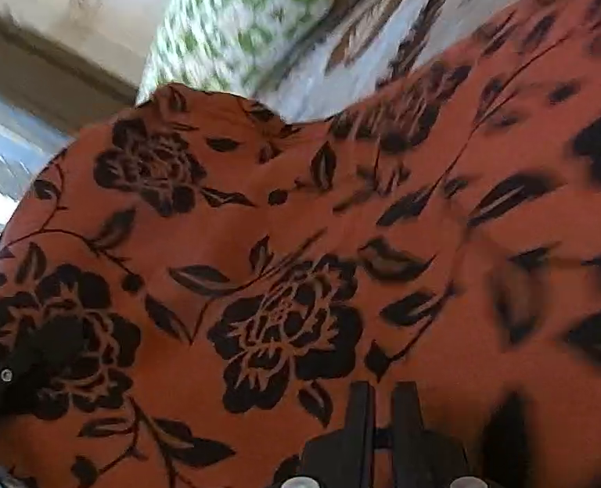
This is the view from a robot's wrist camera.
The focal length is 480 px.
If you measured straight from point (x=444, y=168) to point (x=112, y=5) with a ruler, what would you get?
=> 1327 mm.
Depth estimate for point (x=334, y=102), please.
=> 417 mm.
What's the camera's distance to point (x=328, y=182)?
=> 255 mm.
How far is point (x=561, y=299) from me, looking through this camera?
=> 100 mm.
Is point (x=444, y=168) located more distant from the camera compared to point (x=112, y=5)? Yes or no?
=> No.
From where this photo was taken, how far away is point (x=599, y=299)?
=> 91 mm.
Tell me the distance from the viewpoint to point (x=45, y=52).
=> 1184 mm.
